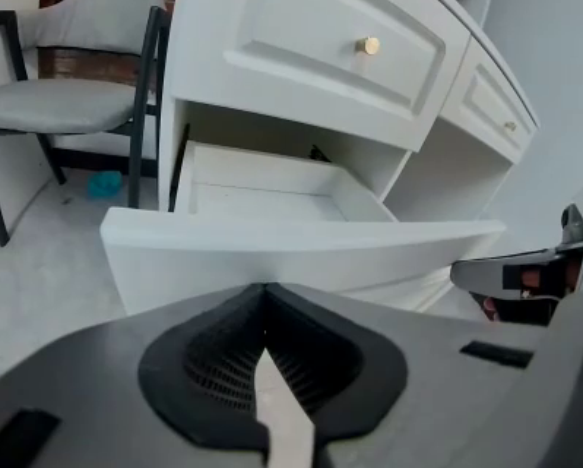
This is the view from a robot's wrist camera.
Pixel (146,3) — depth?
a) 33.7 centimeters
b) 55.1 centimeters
a
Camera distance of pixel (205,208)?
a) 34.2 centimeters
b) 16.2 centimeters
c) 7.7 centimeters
a
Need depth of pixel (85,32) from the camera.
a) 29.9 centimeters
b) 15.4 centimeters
a
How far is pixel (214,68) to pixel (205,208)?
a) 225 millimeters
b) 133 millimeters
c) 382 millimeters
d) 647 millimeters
a
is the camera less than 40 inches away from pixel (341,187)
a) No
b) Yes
b
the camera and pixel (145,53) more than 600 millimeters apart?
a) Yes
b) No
b
